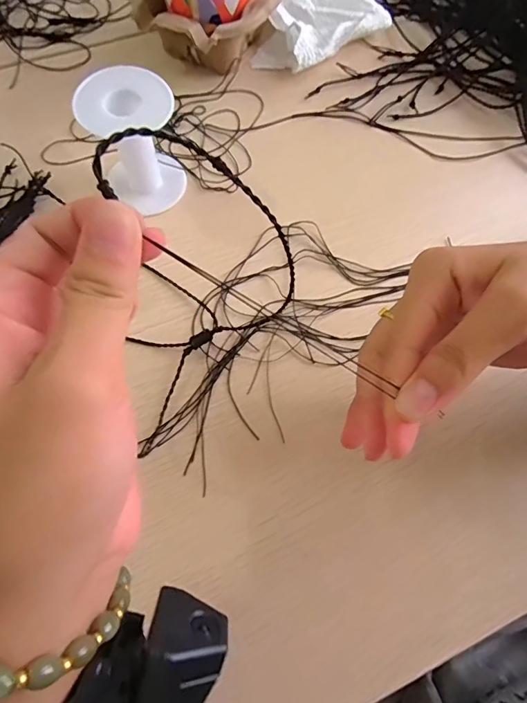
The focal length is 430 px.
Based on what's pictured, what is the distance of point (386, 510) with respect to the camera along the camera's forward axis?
0.782 ft

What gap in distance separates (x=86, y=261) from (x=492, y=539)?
242mm

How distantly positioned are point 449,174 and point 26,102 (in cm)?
33.8

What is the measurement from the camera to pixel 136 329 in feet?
0.897

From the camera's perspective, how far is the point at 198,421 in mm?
253

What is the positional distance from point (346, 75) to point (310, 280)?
0.203m

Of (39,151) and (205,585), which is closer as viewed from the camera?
(205,585)

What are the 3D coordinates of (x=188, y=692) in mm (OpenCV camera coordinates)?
(-26, 120, 152)

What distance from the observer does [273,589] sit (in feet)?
0.733

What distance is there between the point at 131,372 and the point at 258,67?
0.936 ft

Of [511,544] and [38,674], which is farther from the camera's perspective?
[511,544]

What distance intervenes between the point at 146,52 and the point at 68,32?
0.074 m

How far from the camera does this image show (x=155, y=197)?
1.019 feet

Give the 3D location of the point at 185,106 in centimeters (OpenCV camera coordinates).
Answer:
(-6.3, -19.7, 34.8)

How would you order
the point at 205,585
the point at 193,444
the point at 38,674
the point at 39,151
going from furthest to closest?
the point at 39,151 → the point at 193,444 → the point at 205,585 → the point at 38,674

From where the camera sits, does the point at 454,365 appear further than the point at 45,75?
No

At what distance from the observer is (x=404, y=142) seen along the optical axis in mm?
340

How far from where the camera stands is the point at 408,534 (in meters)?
0.234

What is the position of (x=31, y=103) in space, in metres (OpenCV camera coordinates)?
(-0.185, -0.197, 0.343)

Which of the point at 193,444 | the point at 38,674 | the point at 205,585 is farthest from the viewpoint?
the point at 193,444

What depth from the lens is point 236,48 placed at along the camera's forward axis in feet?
1.160

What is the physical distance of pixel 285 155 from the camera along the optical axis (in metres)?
0.332

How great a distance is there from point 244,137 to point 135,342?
0.188m
